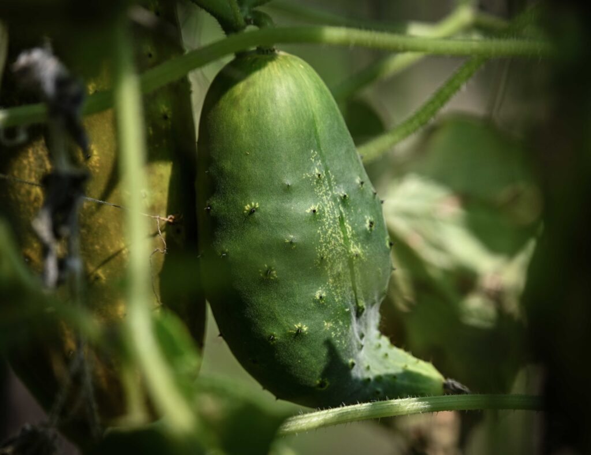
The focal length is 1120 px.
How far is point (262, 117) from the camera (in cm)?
33.7
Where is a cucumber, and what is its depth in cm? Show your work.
Pixel: (294, 239)
Endpoints: (241, 53), (344, 402)
Apparent size = √((344 - 241)² + (402 - 53)²) = 364 px
Physical size ≈ 11.2 cm
Distance = focal length · physical size / apparent size = 1120 · 11.2 / 364 = 34.5 cm
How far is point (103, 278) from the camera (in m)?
0.356
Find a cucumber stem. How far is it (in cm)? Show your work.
Pixel: (139, 242)
Endpoints: (122, 15), (172, 428)
Apparent size = √((172 - 122)² + (428 - 15)²) = 416 px
Physical size ≈ 10.4 cm
Distance = focal length · physical size / apparent size = 1120 · 10.4 / 416 = 28.0 cm
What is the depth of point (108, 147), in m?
0.353
